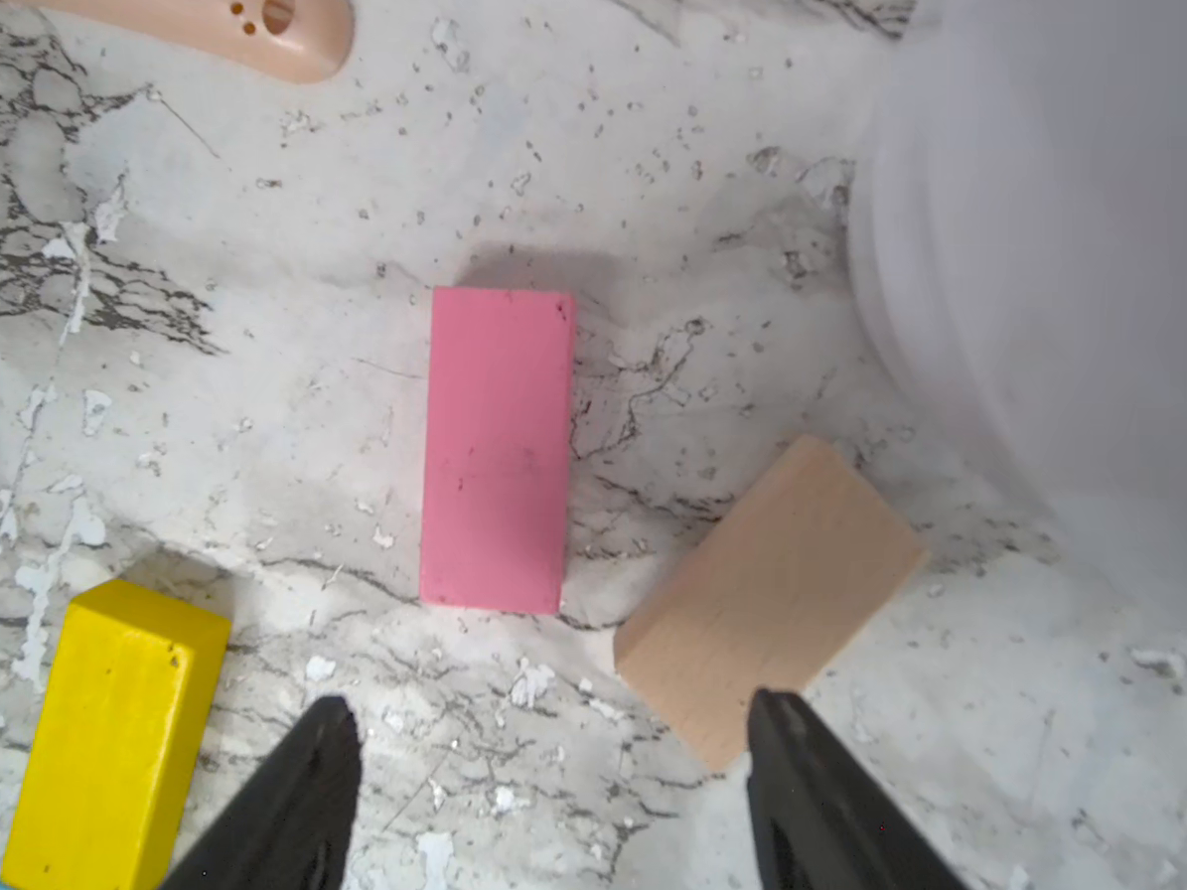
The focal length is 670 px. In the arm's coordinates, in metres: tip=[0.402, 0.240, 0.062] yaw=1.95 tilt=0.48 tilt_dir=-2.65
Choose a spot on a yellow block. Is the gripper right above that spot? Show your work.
Yellow block: at (139, 647)
Spot straight below the gripper: (555, 608)
Offset right in the image ≈ -0.087 m
Offset up in the image ≈ -0.005 m
Image right, in the arm's axes = (cos(yaw), sin(yaw)) = (cos(1.95), sin(1.95)) = (-0.370, 0.929)
Image up, in the arm's axes = (-sin(yaw), cos(yaw)) = (-0.929, -0.370)
Move = offset right × image right + offset up × image up = -0.087 × (-0.370, 0.929) + (-0.005) × (-0.929, -0.370) = (0.037, -0.079) m
New position = tip + move = (0.402, 0.240) + (0.037, -0.079) = (0.439, 0.161) m
Distance to move = √(0.037² + (-0.079)²) = 0.087 m
Lined up (within 0.02 m)? 0.087 ≥ 0.02, so no
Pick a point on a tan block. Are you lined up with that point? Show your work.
Tan block: at (808, 555)
Spot straight below the gripper: (555, 608)
Offset right in the image ≈ 0.049 m
Offset up in the image ≈ 0.016 m
Image right, in the arm's axes = (cos(yaw), sin(yaw)) = (cos(1.95), sin(1.95)) = (-0.370, 0.929)
Image up, in the arm's axes = (-sin(yaw), cos(yaw)) = (-0.929, -0.370)
Move = offset right × image right + offset up × image up = 0.049 × (-0.370, 0.929) + 0.016 × (-0.929, -0.370) = (-0.033, 0.040) m
New position = tip + move = (0.402, 0.240) + (-0.033, 0.040) = (0.369, 0.280) m
Distance to move = √((-0.033)² + 0.040²) = 0.052 m
Lined up (within 0.02 m)? 0.052 ≥ 0.02, so no
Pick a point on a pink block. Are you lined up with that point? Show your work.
Pink block: at (504, 336)
Spot straight below the gripper: (555, 608)
Offset right in the image ≈ -0.010 m
Offset up in the image ≈ 0.056 m
Image right, in the arm's axes = (cos(yaw), sin(yaw)) = (cos(1.95), sin(1.95)) = (-0.370, 0.929)
Image up, in the arm's axes = (-sin(yaw), cos(yaw)) = (-0.929, -0.370)
Move = offset right × image right + offset up × image up = -0.010 × (-0.370, 0.929) + 0.056 × (-0.929, -0.370) = (-0.048, -0.030) m
New position = tip + move = (0.402, 0.240) + (-0.048, -0.030) = (0.354, 0.210) m
Distance to move = √((-0.048)² + (-0.030)²) = 0.057 m
Lined up (within 0.02 m)? 0.057 ≥ 0.02, so no
